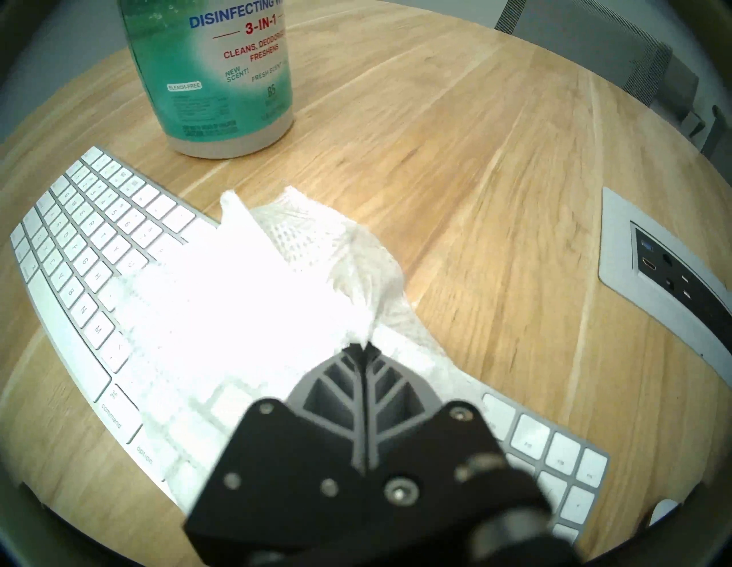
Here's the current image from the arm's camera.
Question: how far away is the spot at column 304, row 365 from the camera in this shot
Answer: 0.127 m

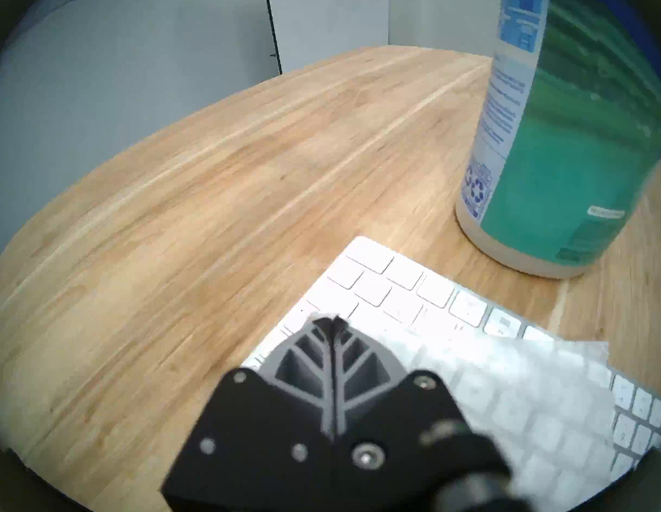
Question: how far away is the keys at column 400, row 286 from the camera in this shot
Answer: 0.145 m

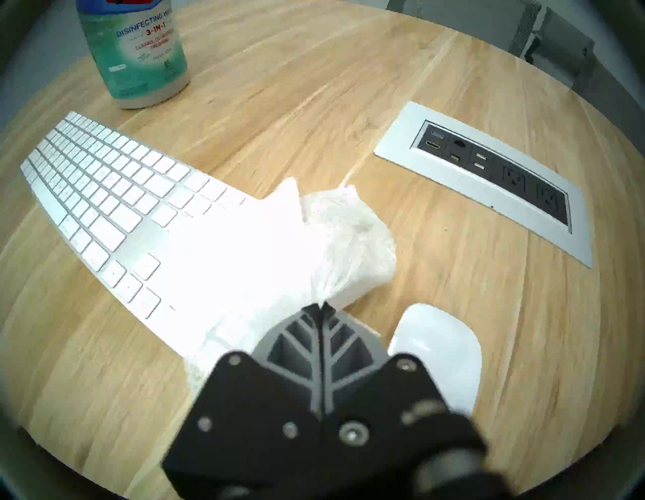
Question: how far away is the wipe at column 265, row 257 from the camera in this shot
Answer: 0.154 m

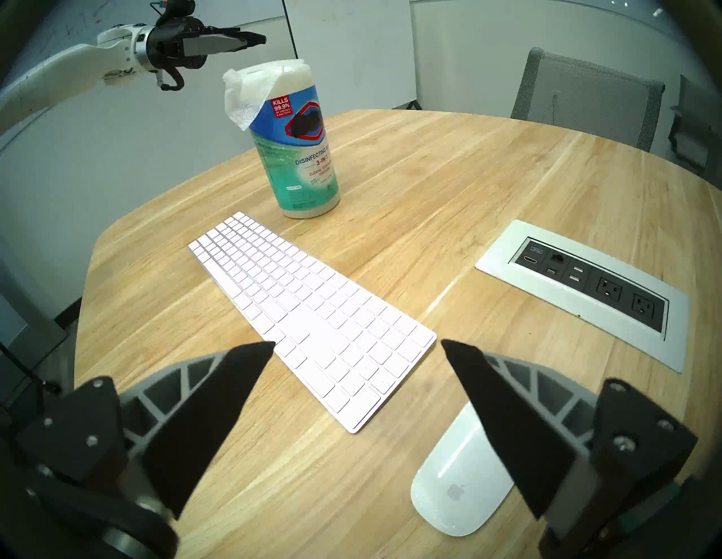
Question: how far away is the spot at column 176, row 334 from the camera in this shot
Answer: 0.314 m

